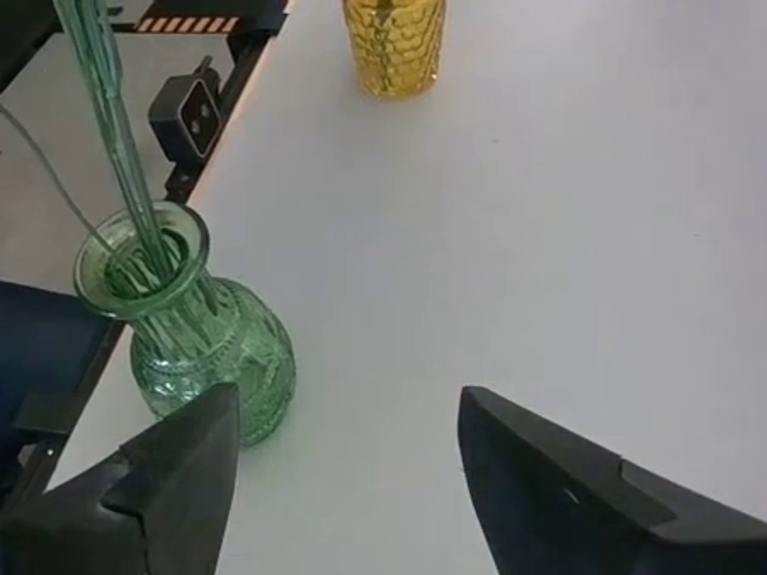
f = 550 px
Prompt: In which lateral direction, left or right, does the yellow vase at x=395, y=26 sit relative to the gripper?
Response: right

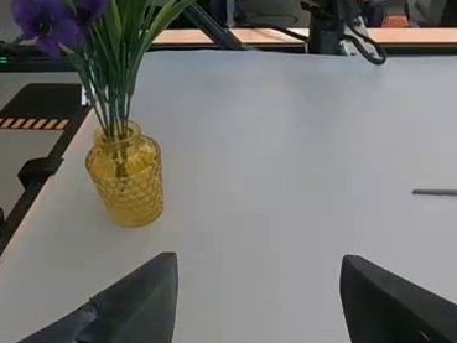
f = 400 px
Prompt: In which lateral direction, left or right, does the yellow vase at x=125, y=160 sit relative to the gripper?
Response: left

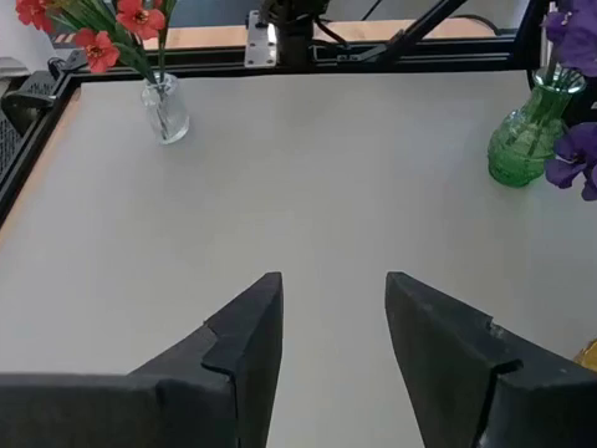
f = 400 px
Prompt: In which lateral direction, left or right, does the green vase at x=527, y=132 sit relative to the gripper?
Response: right

